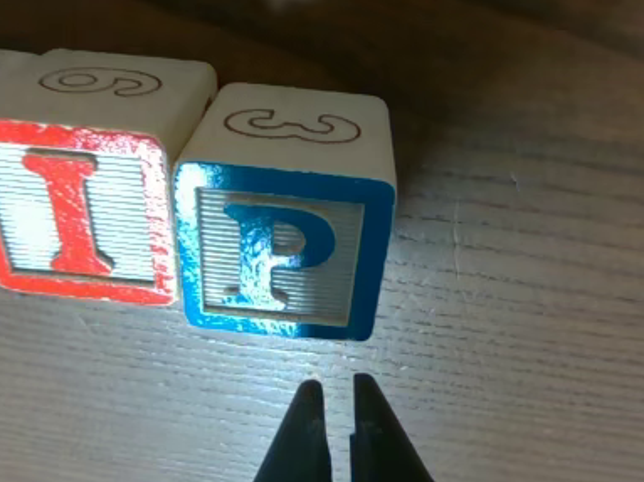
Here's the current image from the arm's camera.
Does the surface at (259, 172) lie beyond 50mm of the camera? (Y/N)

Y

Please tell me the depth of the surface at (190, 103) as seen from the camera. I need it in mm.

That's 80mm.

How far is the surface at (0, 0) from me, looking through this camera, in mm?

The depth is 89mm.

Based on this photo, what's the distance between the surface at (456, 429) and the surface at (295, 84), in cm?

approx 10.0cm

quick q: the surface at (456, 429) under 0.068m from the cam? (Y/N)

N

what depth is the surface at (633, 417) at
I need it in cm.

Around 13.8cm.

